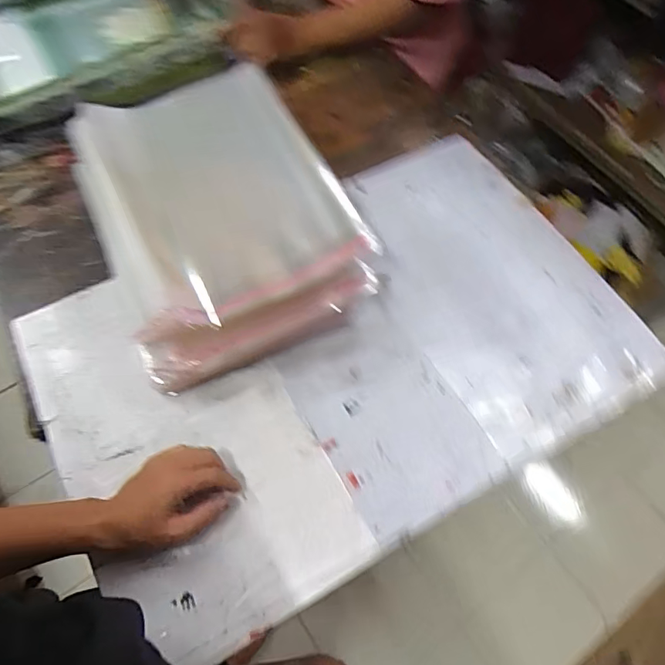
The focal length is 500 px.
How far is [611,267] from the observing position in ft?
5.088

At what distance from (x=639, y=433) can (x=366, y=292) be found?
50.36 inches

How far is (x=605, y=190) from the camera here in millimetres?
1565

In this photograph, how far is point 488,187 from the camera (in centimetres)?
72.0

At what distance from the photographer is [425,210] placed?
71.5 cm

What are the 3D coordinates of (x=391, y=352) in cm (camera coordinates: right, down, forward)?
(7.2, 2.4, 60.9)

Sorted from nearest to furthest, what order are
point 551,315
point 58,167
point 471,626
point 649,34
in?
point 551,315, point 58,167, point 471,626, point 649,34

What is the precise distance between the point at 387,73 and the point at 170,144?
48.9 centimetres

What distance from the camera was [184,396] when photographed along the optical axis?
0.589m

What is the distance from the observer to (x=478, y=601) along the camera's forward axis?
1190 millimetres

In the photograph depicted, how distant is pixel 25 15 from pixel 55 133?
39.4cm

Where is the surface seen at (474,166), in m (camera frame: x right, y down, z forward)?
(0.212, -0.248, 0.739)

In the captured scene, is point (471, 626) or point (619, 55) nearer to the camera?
point (471, 626)

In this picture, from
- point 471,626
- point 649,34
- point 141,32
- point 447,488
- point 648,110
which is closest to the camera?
point 447,488

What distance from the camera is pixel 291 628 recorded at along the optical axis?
3.889 ft

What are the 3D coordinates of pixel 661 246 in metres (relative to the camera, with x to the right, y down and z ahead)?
(0.962, -0.252, 1.452)

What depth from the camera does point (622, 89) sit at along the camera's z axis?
1486 millimetres

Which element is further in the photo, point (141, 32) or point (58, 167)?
point (141, 32)

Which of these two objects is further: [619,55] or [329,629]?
[619,55]

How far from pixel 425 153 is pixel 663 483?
1238 mm

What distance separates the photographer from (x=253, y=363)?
0.608 metres

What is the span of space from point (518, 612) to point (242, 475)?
0.968 metres

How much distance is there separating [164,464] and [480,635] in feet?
3.278
